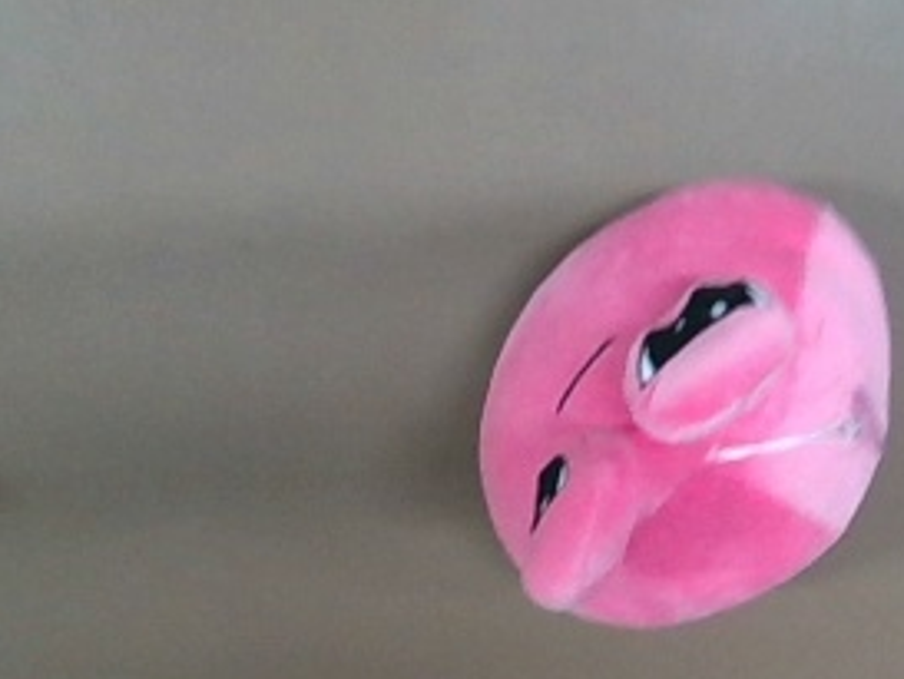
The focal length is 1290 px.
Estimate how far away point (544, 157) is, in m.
0.574
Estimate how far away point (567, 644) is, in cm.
61.8
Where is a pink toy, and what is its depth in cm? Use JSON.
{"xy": [687, 399], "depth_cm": 41.0}
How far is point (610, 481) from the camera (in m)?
0.430
